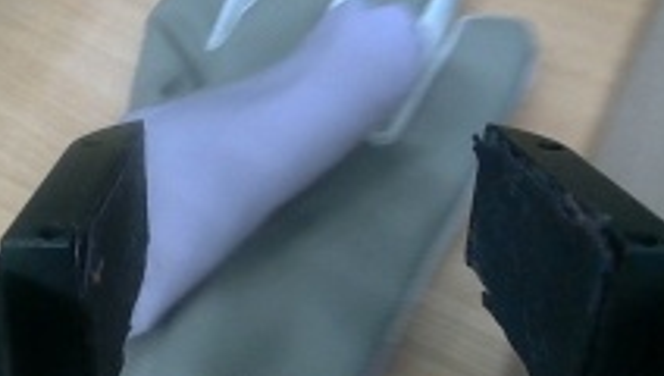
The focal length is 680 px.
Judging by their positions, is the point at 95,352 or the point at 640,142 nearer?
the point at 95,352

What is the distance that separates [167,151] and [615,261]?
10.8 centimetres

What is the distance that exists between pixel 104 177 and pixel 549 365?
5.9 centimetres

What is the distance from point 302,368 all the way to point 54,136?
0.113 meters

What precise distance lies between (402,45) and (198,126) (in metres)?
0.050

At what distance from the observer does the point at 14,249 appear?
68mm

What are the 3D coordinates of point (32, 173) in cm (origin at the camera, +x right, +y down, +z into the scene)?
(-9.6, -0.4, 20.7)

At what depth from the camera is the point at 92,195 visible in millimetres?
78

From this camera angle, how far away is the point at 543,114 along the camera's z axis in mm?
215

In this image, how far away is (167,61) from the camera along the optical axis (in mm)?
191

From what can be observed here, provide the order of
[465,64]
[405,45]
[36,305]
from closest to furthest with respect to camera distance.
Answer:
[36,305], [405,45], [465,64]

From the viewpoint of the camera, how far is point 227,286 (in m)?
0.166

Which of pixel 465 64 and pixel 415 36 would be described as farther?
pixel 465 64

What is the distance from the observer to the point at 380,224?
0.177 metres

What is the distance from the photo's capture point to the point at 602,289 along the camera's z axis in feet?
0.249

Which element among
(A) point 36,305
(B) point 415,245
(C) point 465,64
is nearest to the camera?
(A) point 36,305

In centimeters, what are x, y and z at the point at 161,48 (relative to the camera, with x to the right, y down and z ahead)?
(-5.0, -4.1, 19.3)

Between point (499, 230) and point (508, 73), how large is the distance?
0.113 metres

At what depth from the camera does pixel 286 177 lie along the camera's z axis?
15.7cm

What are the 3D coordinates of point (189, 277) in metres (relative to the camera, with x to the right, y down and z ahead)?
(-0.034, 0.021, 0.160)

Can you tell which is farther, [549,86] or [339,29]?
[549,86]

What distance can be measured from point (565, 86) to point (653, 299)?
0.155 metres

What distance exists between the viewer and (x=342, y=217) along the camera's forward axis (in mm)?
177
